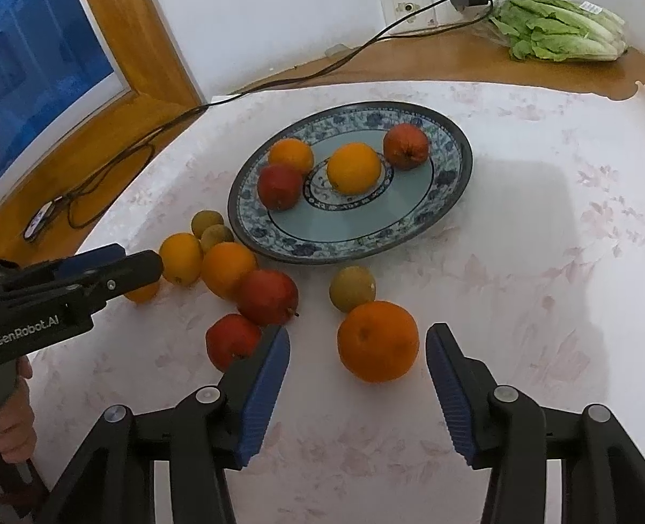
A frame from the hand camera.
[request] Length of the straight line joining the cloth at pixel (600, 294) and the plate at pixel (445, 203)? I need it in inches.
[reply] 4.1 inches
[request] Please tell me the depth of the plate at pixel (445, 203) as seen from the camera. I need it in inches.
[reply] 7.0 inches
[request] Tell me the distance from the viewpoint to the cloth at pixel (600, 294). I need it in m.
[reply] 0.126 meters
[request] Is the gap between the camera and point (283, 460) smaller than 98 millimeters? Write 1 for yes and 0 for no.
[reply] 0
